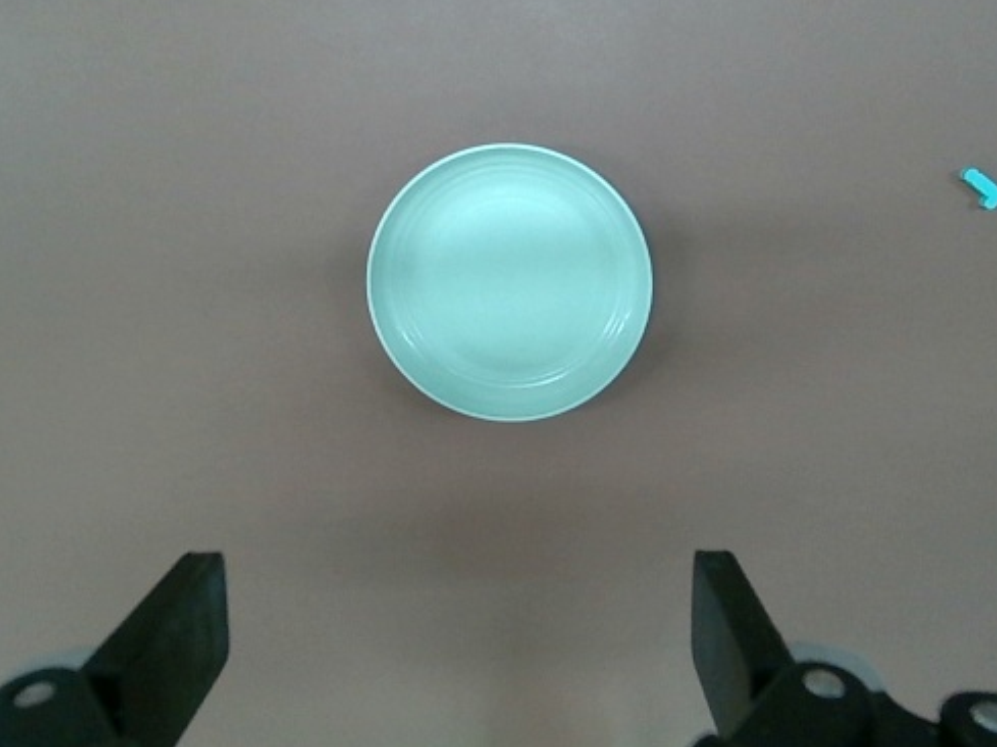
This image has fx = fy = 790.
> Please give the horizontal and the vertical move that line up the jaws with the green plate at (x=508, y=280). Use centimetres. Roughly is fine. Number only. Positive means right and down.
[1, -2]
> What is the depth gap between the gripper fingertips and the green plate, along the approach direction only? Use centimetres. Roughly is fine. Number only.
40
